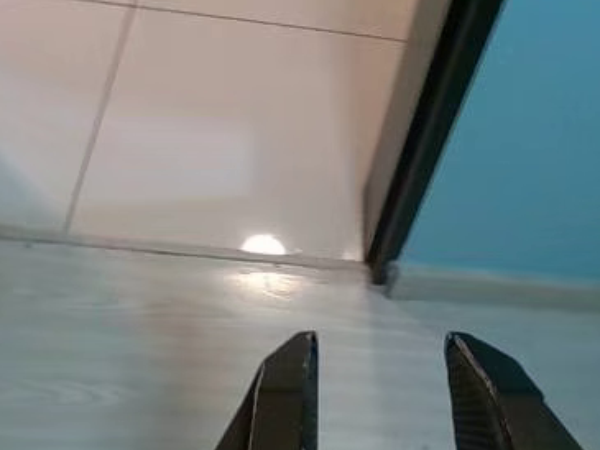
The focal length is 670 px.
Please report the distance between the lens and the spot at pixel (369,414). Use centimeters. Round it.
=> Maybe 82 cm.
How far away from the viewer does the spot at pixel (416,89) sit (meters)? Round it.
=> It's about 0.71 m away.
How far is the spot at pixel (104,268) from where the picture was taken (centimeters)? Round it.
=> It's 91 cm away.
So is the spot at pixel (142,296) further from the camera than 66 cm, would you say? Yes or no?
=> Yes.
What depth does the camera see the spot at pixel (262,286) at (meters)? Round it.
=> Close to 0.91 m.
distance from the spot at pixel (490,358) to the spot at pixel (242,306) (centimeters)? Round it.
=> My estimate is 81 cm.
